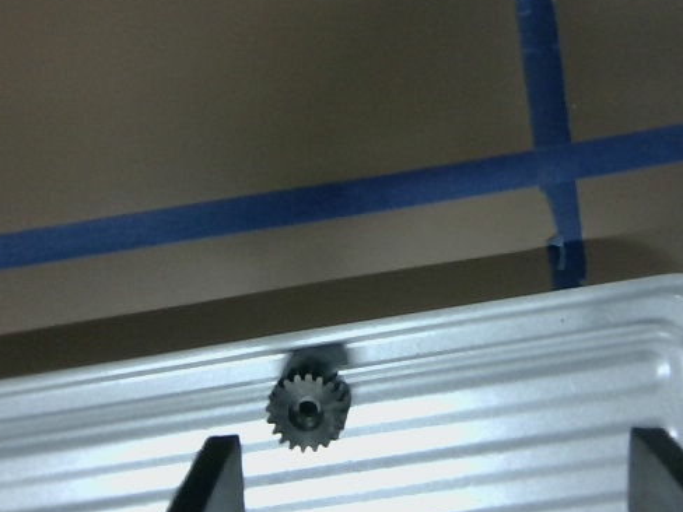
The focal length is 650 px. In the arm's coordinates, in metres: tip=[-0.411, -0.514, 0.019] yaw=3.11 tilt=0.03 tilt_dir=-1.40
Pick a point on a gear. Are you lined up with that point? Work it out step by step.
Gear: pixel (307, 409)
Going straight down, the gripper lands at: (426, 411)
Offset right in the picture ≈ -0.032 m
Offset up in the picture ≈ 0.004 m
Picture right, in the arm's axes = (cos(yaw), sin(yaw)) = (cos(3.11), sin(3.11)) = (-1.000, 0.032)
Picture up, in the arm's axes = (-sin(yaw), cos(yaw)) = (-0.032, -1.000)
Move = offset right · picture right + offset up · picture up = -0.032 · (-1.000, 0.032) + 0.004 · (-0.032, -1.000) = (0.032, -0.005) m
Goal = tip + move = (-0.411, -0.514) + (0.032, -0.005) = (-0.379, -0.519) m
Length of the move = √(0.032² + (-0.005)²) = 0.032 m
Lined up (within 0.02 m)? 0.032 ≥ 0.02, so no
